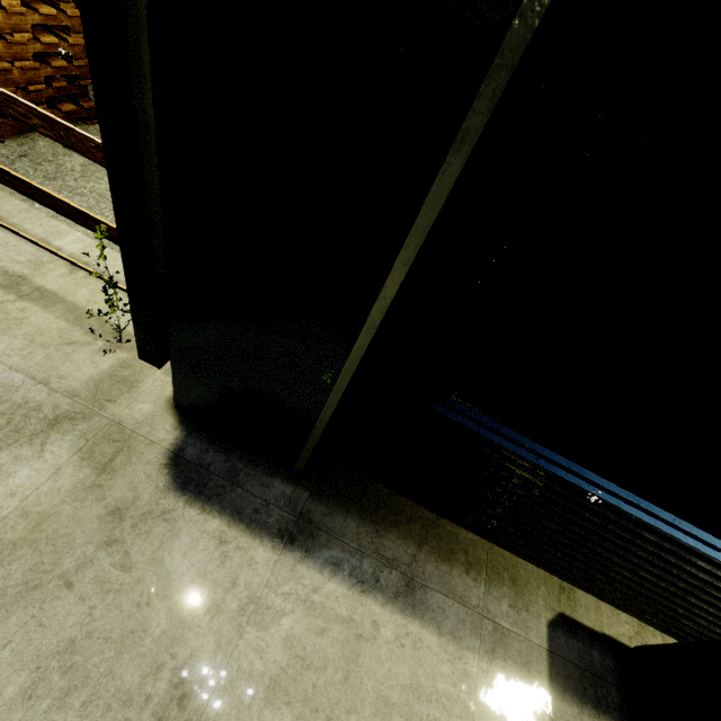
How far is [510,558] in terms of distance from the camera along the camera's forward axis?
100 inches

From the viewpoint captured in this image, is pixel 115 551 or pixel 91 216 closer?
pixel 115 551

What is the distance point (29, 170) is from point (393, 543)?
4.84m

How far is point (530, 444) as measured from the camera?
1.92 metres

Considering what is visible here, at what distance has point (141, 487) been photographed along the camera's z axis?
2.06 meters

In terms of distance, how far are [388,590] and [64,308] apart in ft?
9.61

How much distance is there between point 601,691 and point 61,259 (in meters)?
4.81

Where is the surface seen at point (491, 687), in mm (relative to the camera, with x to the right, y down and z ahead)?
(733, 1828, 2014)

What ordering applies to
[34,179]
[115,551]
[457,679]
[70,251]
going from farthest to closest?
[34,179], [70,251], [457,679], [115,551]

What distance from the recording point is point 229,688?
1.67 metres

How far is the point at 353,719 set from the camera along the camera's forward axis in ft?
5.71

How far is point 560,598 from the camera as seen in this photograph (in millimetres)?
2479

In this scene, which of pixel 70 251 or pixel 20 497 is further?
pixel 70 251

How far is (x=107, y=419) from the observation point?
2227 mm

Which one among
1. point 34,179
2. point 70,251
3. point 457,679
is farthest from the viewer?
point 34,179

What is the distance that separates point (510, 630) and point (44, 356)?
135 inches

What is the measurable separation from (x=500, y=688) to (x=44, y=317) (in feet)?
12.2

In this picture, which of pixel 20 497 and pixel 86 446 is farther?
pixel 86 446

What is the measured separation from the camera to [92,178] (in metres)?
3.85

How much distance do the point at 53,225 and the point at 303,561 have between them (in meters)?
3.38

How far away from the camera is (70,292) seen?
2707 millimetres

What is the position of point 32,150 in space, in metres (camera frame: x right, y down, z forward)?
(-3.46, -2.22, 3.80)

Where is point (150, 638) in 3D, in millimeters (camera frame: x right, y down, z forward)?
(-981, 1296, 1683)
